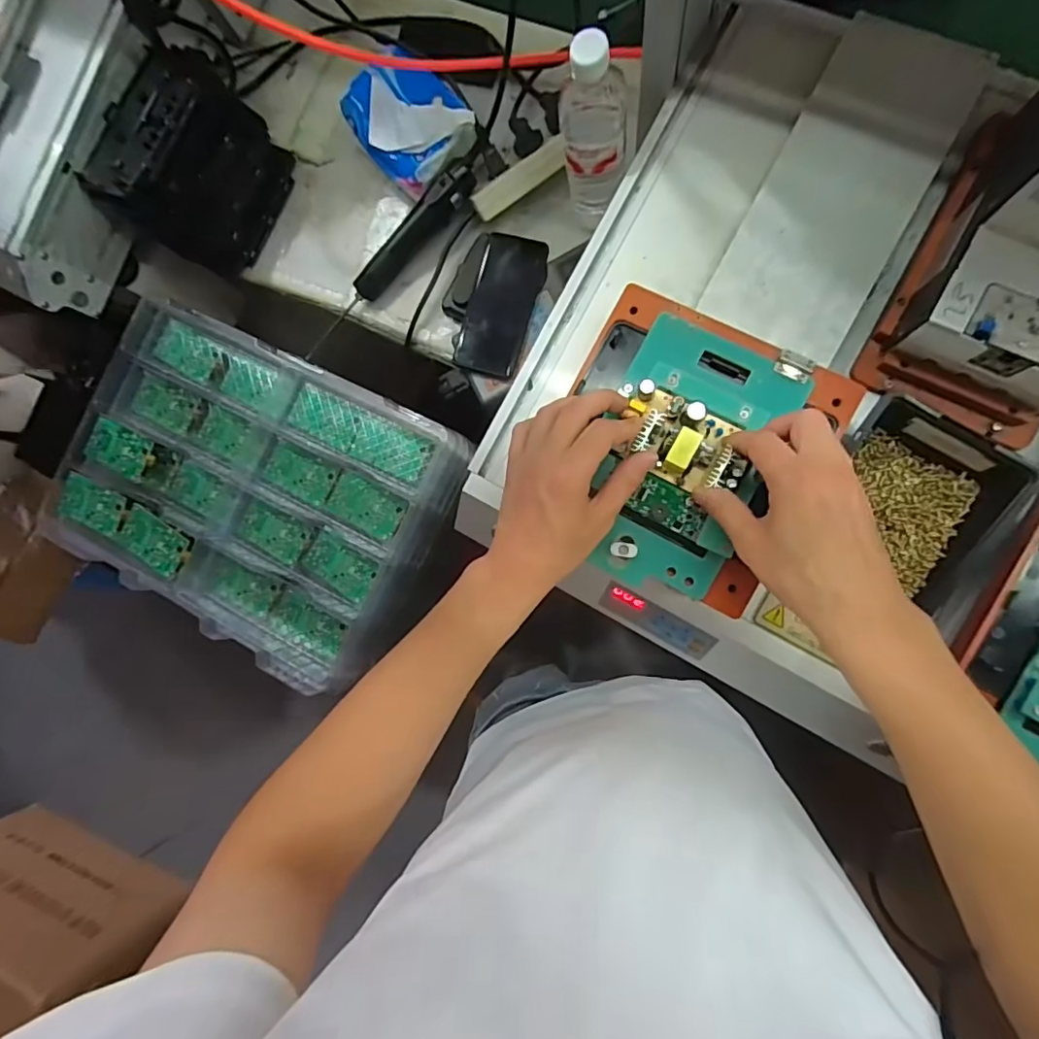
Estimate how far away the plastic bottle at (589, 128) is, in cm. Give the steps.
Opposite edges: (590, 27), (590, 230)
Actual span ≈ 20.1 cm
Span in pixels = 230 − 27 = 203 px
Focal length ≈ 550 px
Depth = focal length × actual span ÷ span in pixels = 550 × 20.1 ÷ 203 = 54.5 cm
